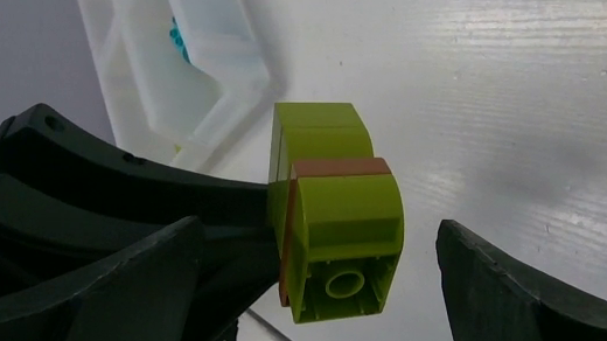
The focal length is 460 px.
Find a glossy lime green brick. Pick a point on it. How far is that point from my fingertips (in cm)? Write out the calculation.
Where the fingertips would meet: at (317, 227), depth: about 14.9 cm
Glossy lime green brick: at (347, 225), depth: about 13.5 cm
Ahead = object depth - fingertip depth = 13.5 - 14.9 = -1.4 cm
Right of the fingertips: about 0.9 cm
Down from the fingertips: about -0.2 cm
Distance = sqrt(ahead^2 + right^2 + down^2) = sqrt((-1.4)^2 + 0.9^2 + (-0.2)^2) = 1.7 cm
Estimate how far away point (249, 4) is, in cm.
45.2
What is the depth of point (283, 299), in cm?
17.5
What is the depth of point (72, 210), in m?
0.153
